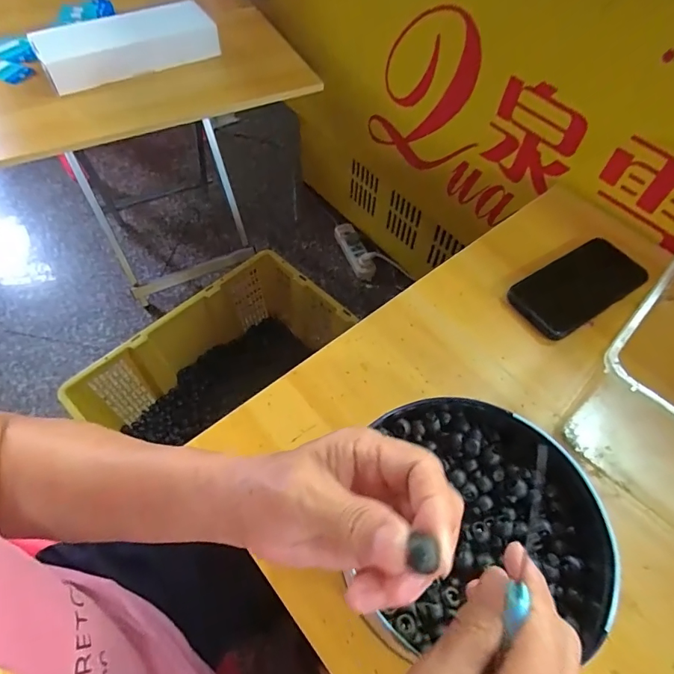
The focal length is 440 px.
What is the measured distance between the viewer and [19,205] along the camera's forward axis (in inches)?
50.92

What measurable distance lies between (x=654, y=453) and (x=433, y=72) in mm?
620

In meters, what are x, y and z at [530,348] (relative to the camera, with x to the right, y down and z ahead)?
(0.208, 0.012, 0.471)

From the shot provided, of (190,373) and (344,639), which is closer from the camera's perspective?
(344,639)

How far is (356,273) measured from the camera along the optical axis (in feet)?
3.898

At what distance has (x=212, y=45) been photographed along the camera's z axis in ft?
2.477

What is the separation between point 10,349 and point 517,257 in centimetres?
112.9

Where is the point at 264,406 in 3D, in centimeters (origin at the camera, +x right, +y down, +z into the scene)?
(-7.0, 6.8, 42.9)

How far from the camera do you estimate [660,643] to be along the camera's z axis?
337mm

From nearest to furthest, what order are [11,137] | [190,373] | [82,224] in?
[11,137] < [190,373] < [82,224]

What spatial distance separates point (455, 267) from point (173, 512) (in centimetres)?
40.0

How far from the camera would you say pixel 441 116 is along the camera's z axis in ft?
2.397

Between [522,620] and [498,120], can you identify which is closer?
[522,620]

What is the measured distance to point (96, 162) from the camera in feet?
4.419

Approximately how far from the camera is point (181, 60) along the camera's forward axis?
769mm

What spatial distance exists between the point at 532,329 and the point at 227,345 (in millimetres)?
658

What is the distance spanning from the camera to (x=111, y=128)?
64.5cm

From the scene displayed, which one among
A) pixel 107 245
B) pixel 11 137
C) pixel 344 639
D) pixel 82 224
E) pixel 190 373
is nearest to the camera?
pixel 344 639

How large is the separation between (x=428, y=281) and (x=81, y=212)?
47.71 inches

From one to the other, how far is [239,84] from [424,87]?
0.306m

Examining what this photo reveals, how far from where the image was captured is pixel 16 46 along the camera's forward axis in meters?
0.711

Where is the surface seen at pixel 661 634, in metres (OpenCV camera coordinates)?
(0.252, 0.230, 0.342)

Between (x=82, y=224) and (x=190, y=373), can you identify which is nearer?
(x=190, y=373)
